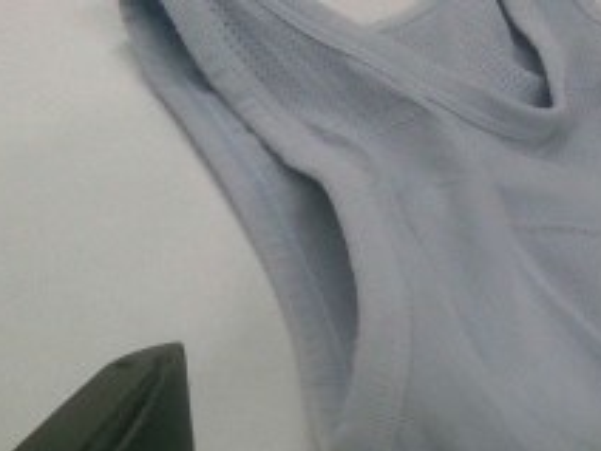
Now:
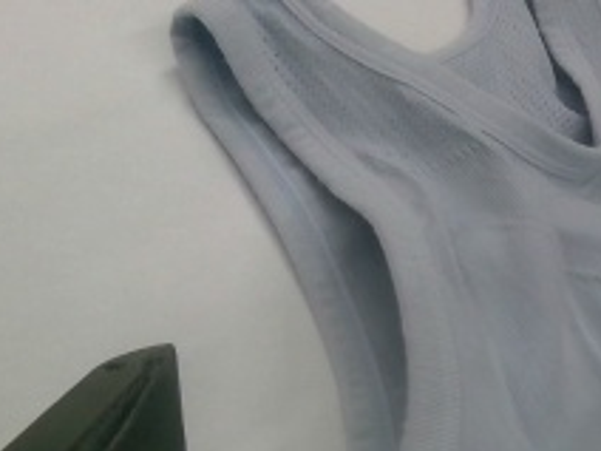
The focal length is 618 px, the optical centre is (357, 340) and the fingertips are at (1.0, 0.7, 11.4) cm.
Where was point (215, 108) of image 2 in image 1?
[166, 78]
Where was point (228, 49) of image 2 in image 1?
[178, 19]
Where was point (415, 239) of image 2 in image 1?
[364, 201]
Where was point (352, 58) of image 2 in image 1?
[300, 30]
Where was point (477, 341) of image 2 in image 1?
[431, 292]
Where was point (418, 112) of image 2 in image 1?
[363, 81]
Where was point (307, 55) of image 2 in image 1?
[256, 26]
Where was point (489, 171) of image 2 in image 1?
[430, 133]
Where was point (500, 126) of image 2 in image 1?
[445, 92]
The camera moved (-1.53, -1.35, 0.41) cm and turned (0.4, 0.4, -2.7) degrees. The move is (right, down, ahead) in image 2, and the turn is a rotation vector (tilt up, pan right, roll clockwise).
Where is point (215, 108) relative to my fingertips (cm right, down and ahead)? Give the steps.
Same point in image 1: (166, 78)
Lens distortion: small
With the camera's turn undone = (166, 78) rotated by (-0.4, -0.4, 2.7) degrees = (174, 74)
Disparity in x = 174 - 215 = -41 px
Pixels from centre = 174 - 357 = -183 px
Depth = (focal length * move right - pixels from centre * move ahead) / disparity = (618 * (-1.53) - (-183) * 0.41) / (-41) = (-945.54 - (-75.03)) / (-41) = -870.51 / (-41) = 21.2 cm
Right of the camera = (x - centre x) * depth / focal length = (215 - 357) * 21.2 / 618 = -4.9 cm
Down from the camera = (y - centre y) * depth / focal length = (108 - 340) * 21.2 / 618 = -8.0 cm
Offset = (right, down, depth) - fingertips = (-4.9, -8.0, 21.2) - (1.0, 0.7, 11.4) = (-5.9, -8.7, 9.8) cm
Is that point where the fingertips would close? no
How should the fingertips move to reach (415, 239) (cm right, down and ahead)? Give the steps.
Same point in image 1: (364, 201)
Lens distortion: small
With the camera's turn undone = (364, 201) rotated by (-0.4, -0.4, 2.7) degrees = (366, 206)
Disparity in x = 366 - 415 = -49 px
Pixels from centre = 366 - 357 = 9 px
Depth = (focal length * move right - pixels from centre * move ahead) / disparity = (618 * (-1.53) - 9 * 0.41) / (-49) = (-945.54 - 3.69) / (-49) = -949.23 / (-49) = 19.4 cm
Right of the camera = (x - centre x) * depth / focal length = (415 - 357) * 19.4 / 618 = 1.8 cm
Down from the camera = (y - centre y) * depth / focal length = (239 - 340) * 19.4 / 618 = -3.2 cm
Offset = (right, down, depth) - fingertips = (1.8, -3.2, 19.4) - (1.0, 0.7, 11.4) = (0.8, -3.9, 8.0) cm
Is that point where the fingertips would close? no
